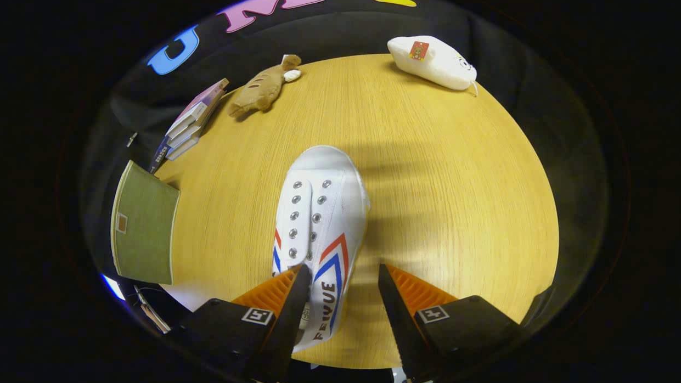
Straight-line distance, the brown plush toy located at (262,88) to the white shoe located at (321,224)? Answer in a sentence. My estimate is 14.5 inches.
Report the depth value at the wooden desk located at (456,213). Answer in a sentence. That's 6.4 inches.
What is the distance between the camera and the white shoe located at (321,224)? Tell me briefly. Approximately 5.7 inches.
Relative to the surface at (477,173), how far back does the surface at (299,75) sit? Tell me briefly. Looks like 8.0 inches.
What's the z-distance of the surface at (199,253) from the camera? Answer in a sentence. It's roughly 8.8 inches from the lens.
